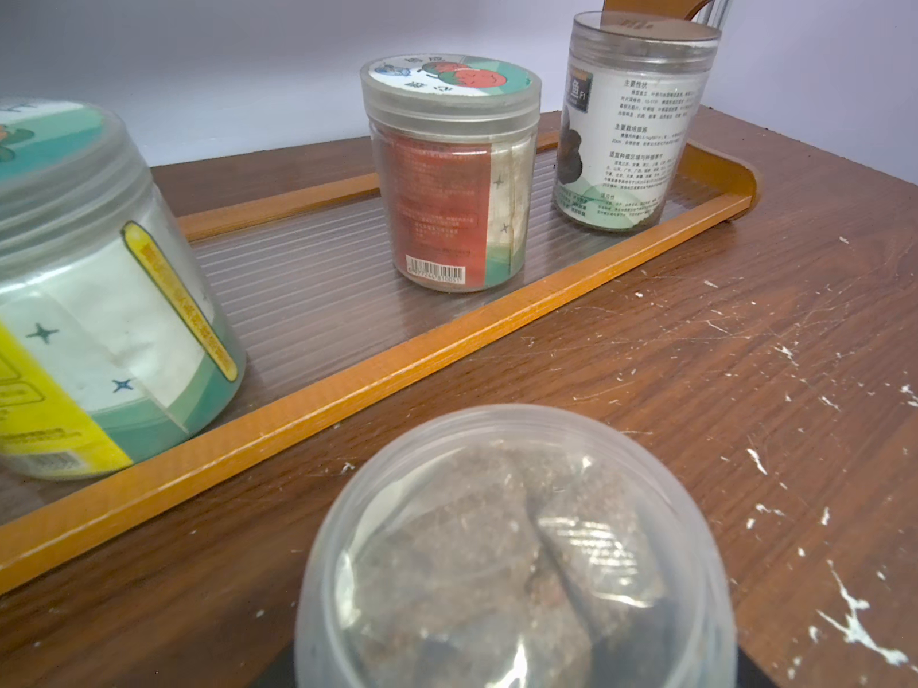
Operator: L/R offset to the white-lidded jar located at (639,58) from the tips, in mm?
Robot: right 70 mm
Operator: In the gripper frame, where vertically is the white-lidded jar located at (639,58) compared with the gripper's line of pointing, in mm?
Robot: up 135 mm
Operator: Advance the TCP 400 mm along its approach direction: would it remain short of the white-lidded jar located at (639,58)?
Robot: no
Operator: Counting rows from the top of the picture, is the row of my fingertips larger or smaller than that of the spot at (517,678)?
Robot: smaller
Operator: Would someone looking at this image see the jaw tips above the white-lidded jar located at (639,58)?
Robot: no
